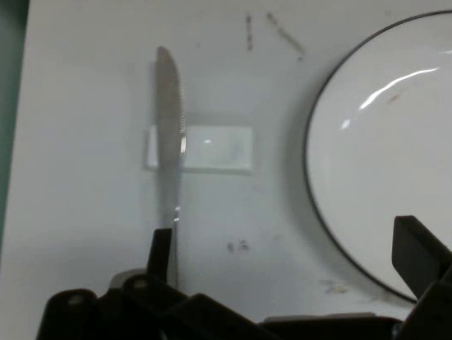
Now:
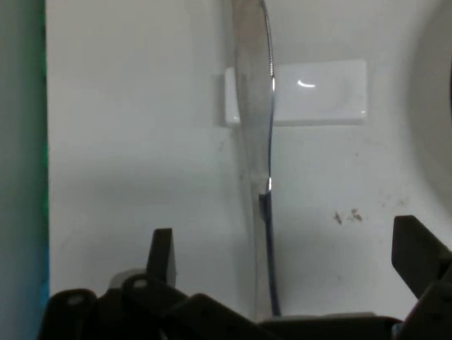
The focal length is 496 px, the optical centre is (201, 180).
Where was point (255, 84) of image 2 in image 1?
[171, 139]
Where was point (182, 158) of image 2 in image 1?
[113, 194]
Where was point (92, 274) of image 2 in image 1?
[30, 287]
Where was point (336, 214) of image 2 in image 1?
[230, 244]
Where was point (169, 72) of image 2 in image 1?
[110, 127]
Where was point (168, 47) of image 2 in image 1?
[110, 108]
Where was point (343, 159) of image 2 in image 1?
[236, 201]
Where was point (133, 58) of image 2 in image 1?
[83, 114]
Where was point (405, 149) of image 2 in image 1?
[282, 196]
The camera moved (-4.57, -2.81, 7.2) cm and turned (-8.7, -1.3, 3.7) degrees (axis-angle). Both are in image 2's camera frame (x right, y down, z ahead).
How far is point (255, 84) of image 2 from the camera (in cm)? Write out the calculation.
Match in image 1: (171, 139)
Lens distortion: small
Corrected for the turn = (171, 139) rotated by (8.7, 1.3, -3.7) degrees = (177, 63)
Shift in x = 177 − 255 = -78 px
Pixels from centre = 177 − 201 = -24 px
Depth = (focal length × move right − pixels from centre × move ahead) ÷ shift = (496 × (-4.57) − (-24) × 7.2) ÷ (-78) = (-2266.72 − (-172.8)) ÷ (-78) = -2093.92 ÷ (-78) = 26.8 cm
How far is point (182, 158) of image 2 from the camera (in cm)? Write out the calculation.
Match in image 1: (113, 194)
Lens distortion: small
Corrected for the turn = (113, 194) rotated by (8.7, 1.3, -3.7) degrees = (123, 124)
Shift in x = 123 − 182 = -59 px
Pixels from centre = 123 − 201 = -78 px
Depth = (focal length × move right − pixels from centre × move ahead) ÷ shift = (496 × (-4.57) − (-78) × 7.2) ÷ (-59) = (-2266.72 − (-561.6)) ÷ (-59) = -1705.12 ÷ (-59) = 28.9 cm
